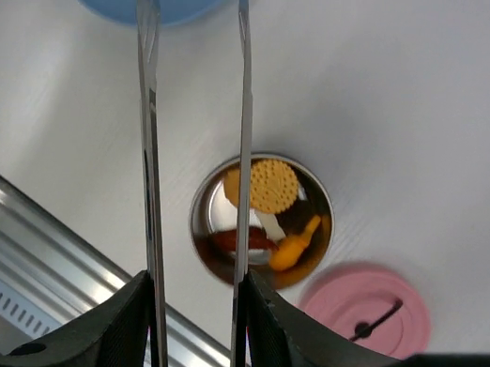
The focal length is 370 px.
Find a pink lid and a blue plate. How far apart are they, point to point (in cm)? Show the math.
Pink lid: at (362, 296), depth ≈ 35.1 cm
Blue plate: at (118, 12), depth ≈ 32.2 cm
Gap across the image ≈ 34.2 cm
Depth gap = 35.1 - 32.2 = 2.9 cm
Straight-line distance = √(gap across the image² + depth gap²) = √(34.2² + 2.9²) = 34.3 cm
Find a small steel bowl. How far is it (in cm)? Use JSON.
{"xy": [212, 212], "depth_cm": 35.6}
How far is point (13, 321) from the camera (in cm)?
42.2
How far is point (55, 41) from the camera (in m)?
0.349
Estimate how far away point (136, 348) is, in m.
0.106
